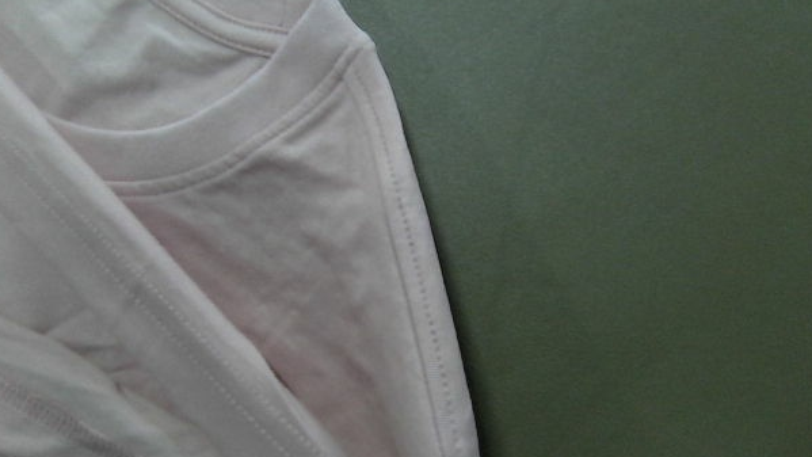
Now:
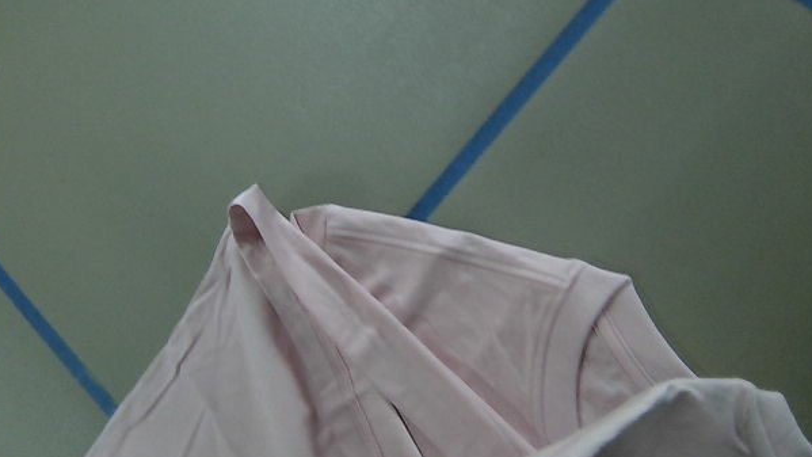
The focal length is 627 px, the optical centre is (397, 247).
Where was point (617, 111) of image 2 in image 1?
out of view
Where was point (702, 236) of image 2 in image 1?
out of view
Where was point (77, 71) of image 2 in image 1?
out of view
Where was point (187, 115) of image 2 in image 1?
out of view
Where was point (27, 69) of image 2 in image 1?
out of view
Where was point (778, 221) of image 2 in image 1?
out of view
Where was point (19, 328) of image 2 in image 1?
out of view
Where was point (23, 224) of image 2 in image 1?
out of view
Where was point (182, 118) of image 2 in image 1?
out of view
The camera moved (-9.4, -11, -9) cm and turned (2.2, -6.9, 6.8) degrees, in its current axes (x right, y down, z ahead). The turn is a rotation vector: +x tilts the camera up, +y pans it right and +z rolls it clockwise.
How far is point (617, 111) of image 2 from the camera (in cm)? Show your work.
Same point in image 1: out of view, so can't triangulate
Estimated depth ≈ 29.9 cm
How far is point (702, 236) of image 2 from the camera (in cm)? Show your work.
Same point in image 1: out of view, so can't triangulate
Estimated depth ≈ 28.5 cm
